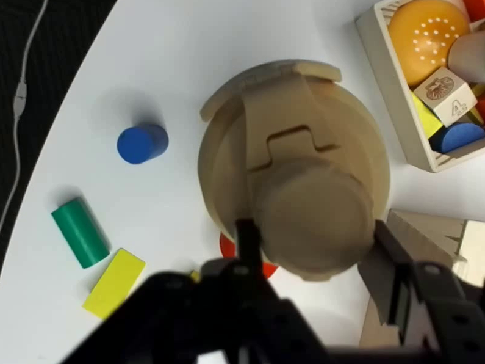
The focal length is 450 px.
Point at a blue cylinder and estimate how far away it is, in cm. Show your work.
Location: (142, 141)
Endpoints: (136, 126), (149, 159)
Size in pixels = √((149 - 136)² + (159 - 126)²) = 35 px
Physical size ≈ 2.8 cm
Depth = focal length × physical size / size in pixels = 450 × 2.8 / 35 = 36.0 cm
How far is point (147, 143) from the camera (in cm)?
35.3
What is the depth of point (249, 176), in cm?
17.2
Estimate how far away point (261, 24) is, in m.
0.389
